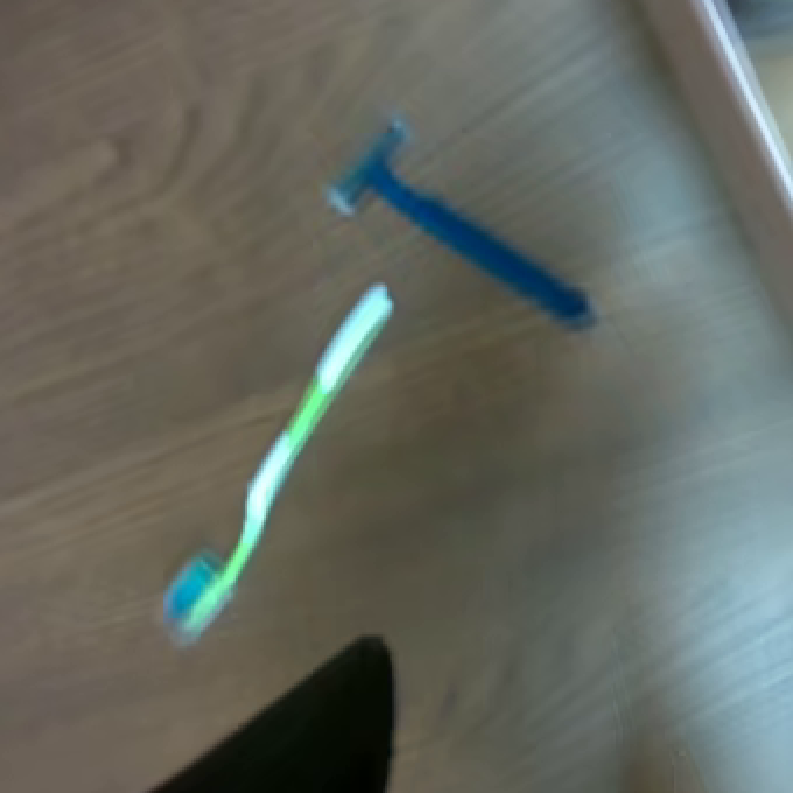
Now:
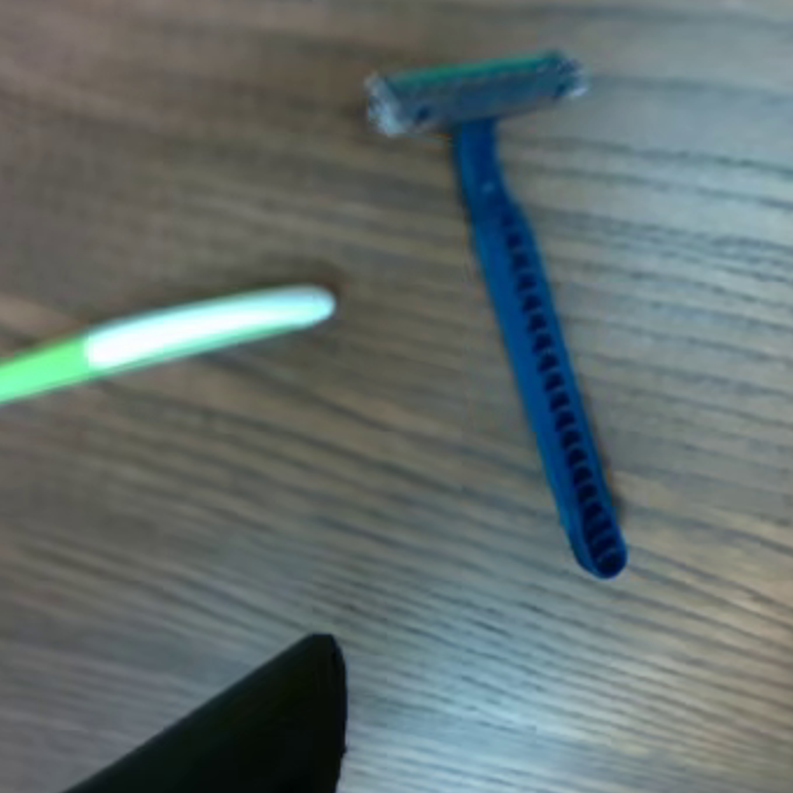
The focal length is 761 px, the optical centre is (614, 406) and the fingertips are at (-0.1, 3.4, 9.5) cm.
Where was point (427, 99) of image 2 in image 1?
[353, 181]
